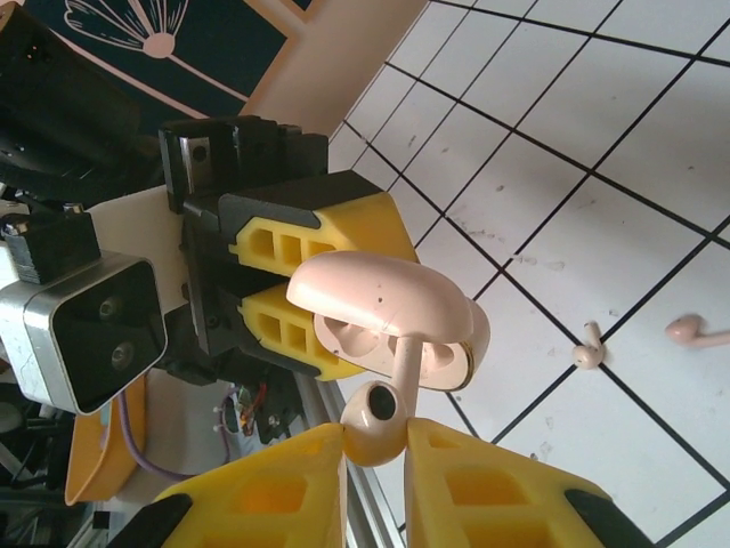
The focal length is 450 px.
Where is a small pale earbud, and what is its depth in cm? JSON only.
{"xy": [589, 354], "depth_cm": 28.5}
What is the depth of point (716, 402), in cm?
23.8
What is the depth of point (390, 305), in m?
0.10
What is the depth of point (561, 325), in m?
0.32
